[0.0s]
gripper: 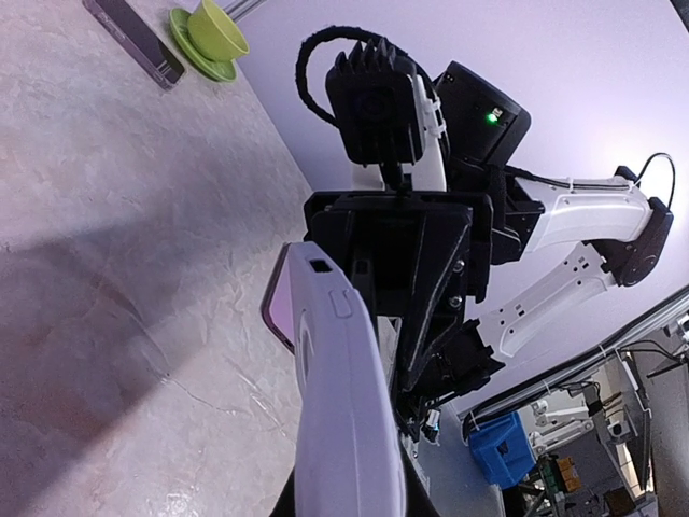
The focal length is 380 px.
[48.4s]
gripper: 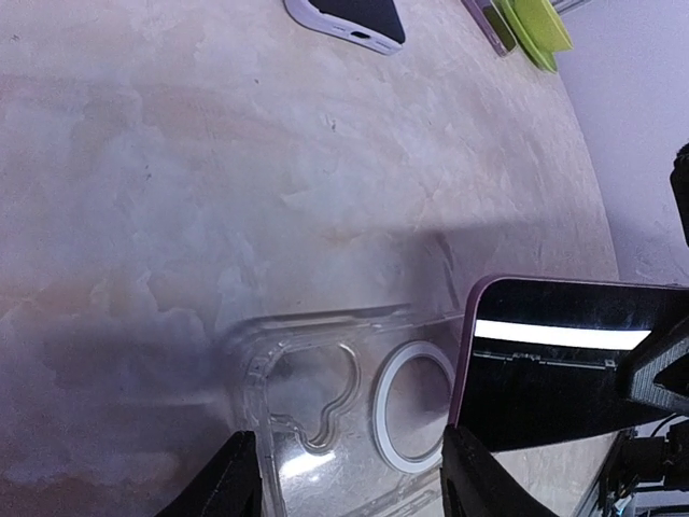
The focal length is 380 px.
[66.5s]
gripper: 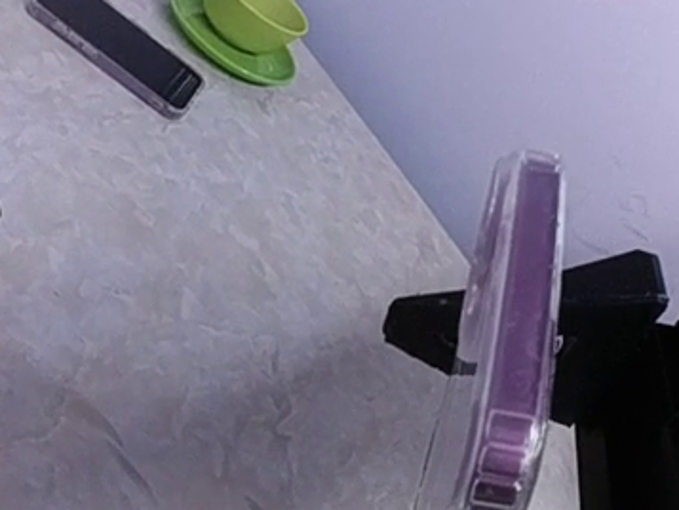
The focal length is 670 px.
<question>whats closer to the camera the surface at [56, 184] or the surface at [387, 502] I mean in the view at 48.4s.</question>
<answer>surface at [56, 184]</answer>
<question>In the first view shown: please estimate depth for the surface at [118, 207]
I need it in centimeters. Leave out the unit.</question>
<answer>22.0</answer>
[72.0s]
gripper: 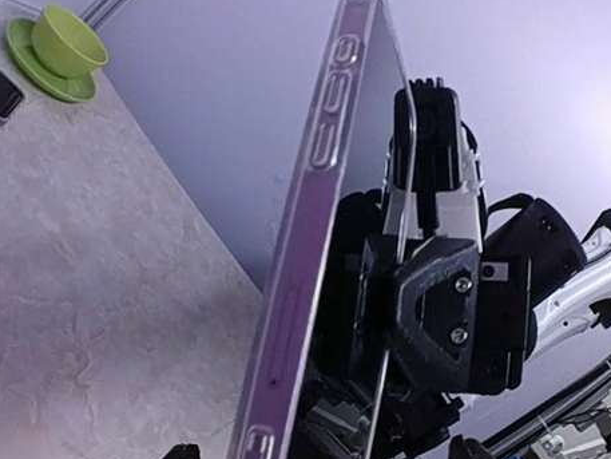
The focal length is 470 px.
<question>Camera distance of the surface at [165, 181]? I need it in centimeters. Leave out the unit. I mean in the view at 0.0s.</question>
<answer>28.3</answer>
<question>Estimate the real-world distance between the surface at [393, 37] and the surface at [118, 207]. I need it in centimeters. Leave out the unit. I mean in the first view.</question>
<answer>62.4</answer>
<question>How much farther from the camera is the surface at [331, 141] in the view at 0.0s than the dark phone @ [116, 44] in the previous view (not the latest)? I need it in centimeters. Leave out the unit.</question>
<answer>23.5</answer>
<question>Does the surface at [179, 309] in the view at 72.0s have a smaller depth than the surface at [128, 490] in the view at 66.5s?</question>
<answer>No</answer>
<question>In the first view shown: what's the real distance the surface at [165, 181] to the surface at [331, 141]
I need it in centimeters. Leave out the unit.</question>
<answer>47.1</answer>
